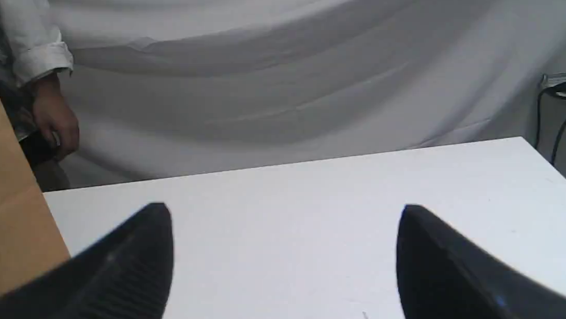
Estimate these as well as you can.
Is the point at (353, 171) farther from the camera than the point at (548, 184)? Yep
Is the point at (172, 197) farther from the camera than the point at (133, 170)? Nope
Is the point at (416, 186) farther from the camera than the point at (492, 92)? Nope
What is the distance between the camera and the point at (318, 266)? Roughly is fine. 19 inches
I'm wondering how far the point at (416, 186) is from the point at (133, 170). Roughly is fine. 28 inches
